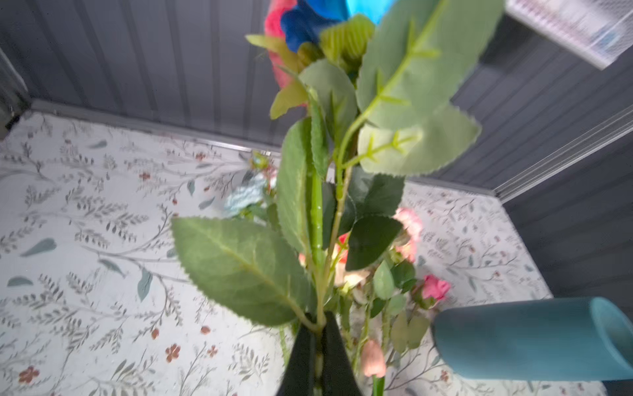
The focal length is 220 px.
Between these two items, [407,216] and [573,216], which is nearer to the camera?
[407,216]

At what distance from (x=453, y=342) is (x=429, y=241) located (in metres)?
0.201

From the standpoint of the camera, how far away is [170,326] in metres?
0.285

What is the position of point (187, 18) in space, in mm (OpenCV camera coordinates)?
(-186, -243, 321)

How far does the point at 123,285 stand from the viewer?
29.0 centimetres

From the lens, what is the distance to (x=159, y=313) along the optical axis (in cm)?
28.8

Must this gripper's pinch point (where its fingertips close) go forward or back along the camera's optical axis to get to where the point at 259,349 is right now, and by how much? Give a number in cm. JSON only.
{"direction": "forward", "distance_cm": 20.7}

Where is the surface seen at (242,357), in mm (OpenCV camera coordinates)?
(-97, 198, 293)

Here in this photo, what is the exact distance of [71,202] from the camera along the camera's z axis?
31.8 centimetres

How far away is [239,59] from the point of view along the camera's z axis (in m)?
0.366

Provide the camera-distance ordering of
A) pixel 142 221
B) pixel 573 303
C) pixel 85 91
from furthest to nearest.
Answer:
1. pixel 85 91
2. pixel 142 221
3. pixel 573 303

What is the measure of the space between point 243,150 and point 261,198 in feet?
0.554

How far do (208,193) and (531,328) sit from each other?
0.492m

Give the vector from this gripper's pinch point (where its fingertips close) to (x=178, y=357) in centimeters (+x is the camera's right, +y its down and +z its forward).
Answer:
(-17.0, 13.4, 17.7)

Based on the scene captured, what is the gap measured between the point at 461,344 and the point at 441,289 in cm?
7.6

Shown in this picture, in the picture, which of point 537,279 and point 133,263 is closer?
point 133,263

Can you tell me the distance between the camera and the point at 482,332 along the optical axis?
1.048 ft

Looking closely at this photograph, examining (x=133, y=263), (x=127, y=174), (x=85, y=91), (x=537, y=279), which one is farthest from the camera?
(x=537, y=279)

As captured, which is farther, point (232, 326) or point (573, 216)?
point (573, 216)

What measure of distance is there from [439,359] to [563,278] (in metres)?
0.486

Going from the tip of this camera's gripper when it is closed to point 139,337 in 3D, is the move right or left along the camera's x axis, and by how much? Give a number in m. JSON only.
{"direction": "left", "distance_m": 0.217}

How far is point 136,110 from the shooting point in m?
0.428

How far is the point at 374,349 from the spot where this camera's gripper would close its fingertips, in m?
0.272

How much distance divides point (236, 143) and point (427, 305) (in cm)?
46.5

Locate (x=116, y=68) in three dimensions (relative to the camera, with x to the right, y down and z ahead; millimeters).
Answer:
(-335, -203, 370)

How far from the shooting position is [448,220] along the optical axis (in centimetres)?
56.6

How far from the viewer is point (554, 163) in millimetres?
615
